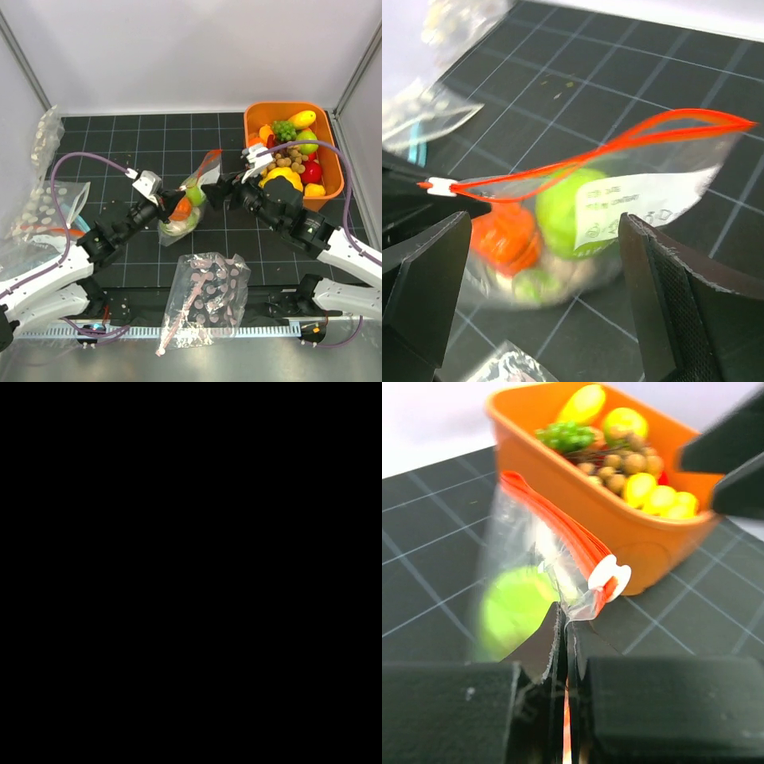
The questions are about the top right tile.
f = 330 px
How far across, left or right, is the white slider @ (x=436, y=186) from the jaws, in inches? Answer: left 2.7 in
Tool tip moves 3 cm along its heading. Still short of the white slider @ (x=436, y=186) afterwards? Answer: yes
